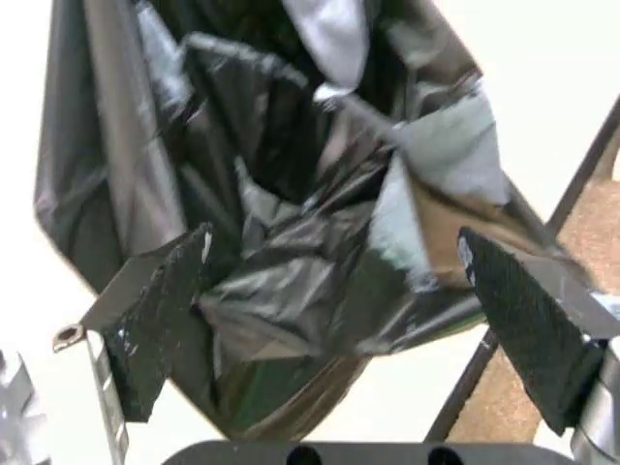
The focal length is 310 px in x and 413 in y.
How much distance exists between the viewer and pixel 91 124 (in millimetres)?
198

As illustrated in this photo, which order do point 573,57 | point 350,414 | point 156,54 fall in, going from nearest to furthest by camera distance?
point 156,54, point 350,414, point 573,57

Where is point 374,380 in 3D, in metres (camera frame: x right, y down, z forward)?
(0.100, 0.162, 0.465)

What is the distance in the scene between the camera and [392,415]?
0.511 metres

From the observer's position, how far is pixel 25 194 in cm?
20.8

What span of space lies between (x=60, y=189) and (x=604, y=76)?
102.7cm

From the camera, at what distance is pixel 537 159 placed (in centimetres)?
62.5

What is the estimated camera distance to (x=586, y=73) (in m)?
0.672

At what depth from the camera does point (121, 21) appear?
0.591 ft

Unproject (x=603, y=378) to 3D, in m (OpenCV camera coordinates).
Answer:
(0.067, 0.024, 0.071)

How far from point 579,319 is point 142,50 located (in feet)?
0.717

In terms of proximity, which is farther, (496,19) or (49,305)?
(496,19)

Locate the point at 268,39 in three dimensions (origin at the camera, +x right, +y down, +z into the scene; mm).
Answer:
(-28, -108, 230)

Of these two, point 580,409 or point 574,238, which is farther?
point 574,238

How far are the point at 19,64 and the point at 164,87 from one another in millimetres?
94

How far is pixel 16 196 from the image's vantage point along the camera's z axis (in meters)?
0.205

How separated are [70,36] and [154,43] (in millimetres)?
48

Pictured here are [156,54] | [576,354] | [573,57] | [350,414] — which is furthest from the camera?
[573,57]

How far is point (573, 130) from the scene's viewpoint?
0.696 m

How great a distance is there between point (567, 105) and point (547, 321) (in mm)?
779

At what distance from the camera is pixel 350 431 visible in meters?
0.456

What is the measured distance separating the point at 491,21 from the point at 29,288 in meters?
0.585
